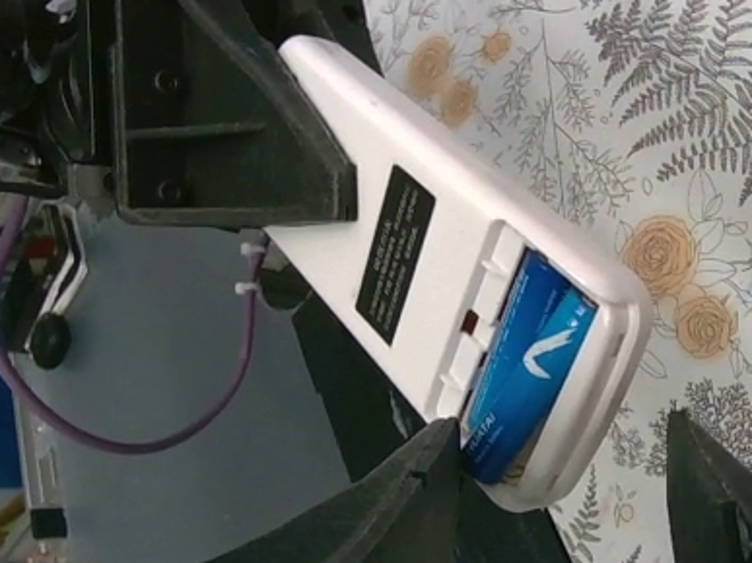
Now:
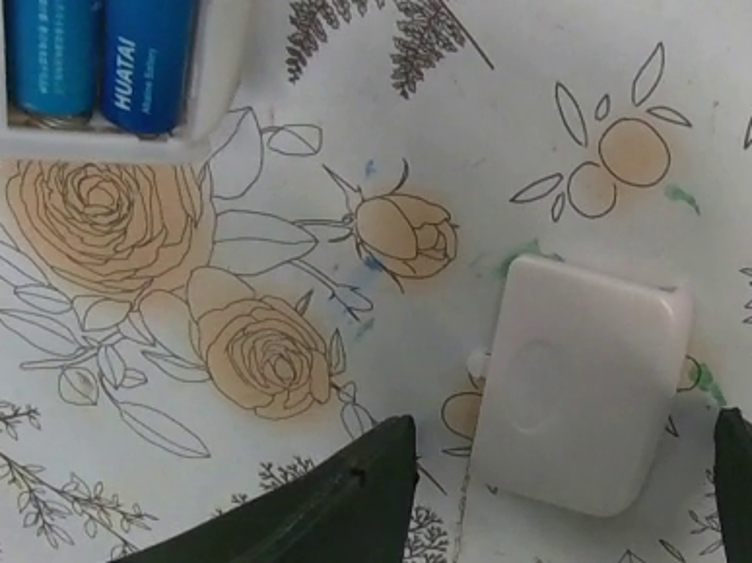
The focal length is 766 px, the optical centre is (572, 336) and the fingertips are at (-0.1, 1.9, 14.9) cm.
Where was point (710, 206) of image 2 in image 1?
out of view
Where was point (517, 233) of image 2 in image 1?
out of view
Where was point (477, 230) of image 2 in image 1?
out of view
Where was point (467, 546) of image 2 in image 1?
out of view
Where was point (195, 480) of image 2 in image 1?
[656, 390]
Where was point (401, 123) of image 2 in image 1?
out of view
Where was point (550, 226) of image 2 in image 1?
out of view
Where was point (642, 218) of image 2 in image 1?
out of view
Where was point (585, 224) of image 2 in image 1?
out of view
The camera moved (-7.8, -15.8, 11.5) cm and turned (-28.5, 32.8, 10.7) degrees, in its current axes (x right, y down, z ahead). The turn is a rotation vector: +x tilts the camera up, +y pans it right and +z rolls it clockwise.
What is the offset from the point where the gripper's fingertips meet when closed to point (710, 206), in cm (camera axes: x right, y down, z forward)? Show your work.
In image 1: out of view, so can't triangulate
Depth by eye ≈ 13.5 cm
Right of the camera = (x − centre x) × depth / focal length = (710 − 572) × 13.5 / 766 = 2.4 cm
Down from the camera = (y − centre y) × depth / focal length = (206 − 336) × 13.5 / 766 = -2.3 cm
From the fingertips = (right, down, depth) − fingertips = (2.4, -2.3, 13.5) − (-0.1, 1.9, 14.9) = (2.5, -4.2, -1.4) cm
If I closed now, would that point be between the fingertips? no
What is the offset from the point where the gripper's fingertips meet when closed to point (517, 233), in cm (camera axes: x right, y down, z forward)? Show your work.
In image 1: out of view, so can't triangulate
Depth by eye ≈ 13.9 cm
Right of the camera = (x − centre x) × depth / focal length = (517 − 572) × 13.9 / 766 = -1.0 cm
Down from the camera = (y − centre y) × depth / focal length = (233 − 336) × 13.9 / 766 = -1.9 cm
From the fingertips = (right, down, depth) − fingertips = (-1.0, -1.9, 13.9) − (-0.1, 1.9, 14.9) = (-0.9, -3.8, -1.0) cm
If I closed now, would that point be between the fingertips? no
